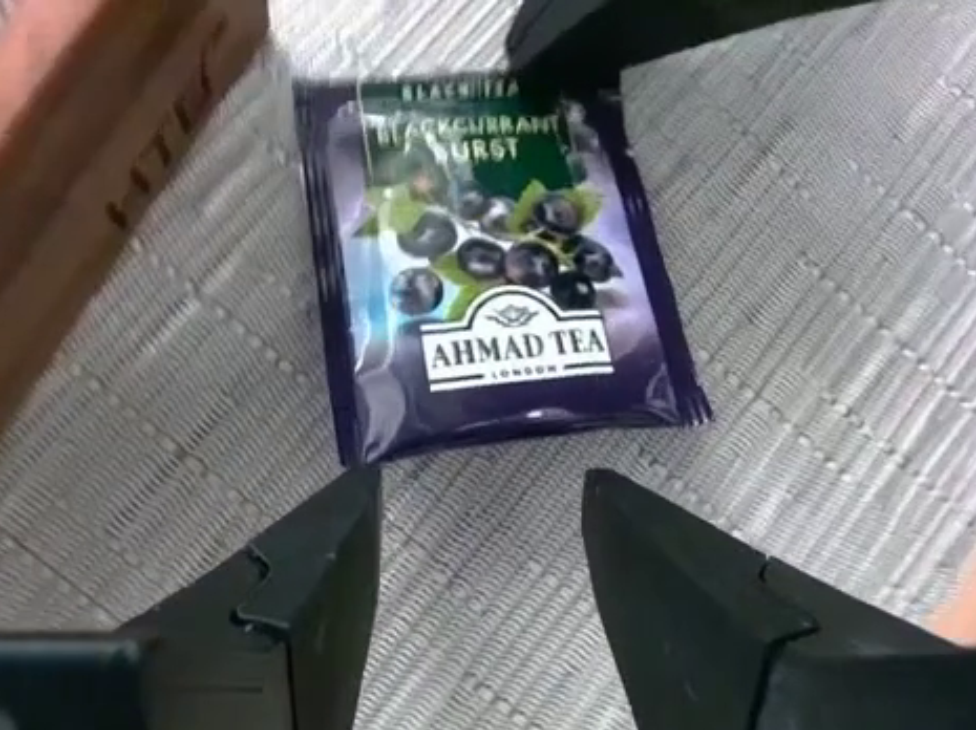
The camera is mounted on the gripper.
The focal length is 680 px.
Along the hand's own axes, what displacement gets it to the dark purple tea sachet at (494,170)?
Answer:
Right by 1 mm / up by 49 mm / forward by 46 mm.
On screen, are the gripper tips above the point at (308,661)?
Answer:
Yes.
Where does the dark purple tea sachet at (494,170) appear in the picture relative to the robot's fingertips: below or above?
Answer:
Above.
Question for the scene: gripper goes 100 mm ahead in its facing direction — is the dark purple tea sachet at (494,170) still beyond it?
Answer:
No.
